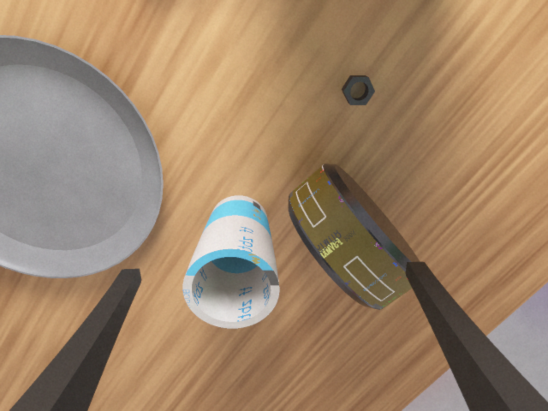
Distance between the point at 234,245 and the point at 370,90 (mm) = 121
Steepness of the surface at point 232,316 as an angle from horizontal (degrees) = 88
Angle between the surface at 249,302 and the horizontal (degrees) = 87
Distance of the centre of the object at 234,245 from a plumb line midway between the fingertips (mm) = 38
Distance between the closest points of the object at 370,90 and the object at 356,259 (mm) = 36
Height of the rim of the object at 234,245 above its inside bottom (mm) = 75
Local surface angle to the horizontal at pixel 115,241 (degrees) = 28
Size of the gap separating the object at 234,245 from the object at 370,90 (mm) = 85
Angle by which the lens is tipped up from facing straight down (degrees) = 24
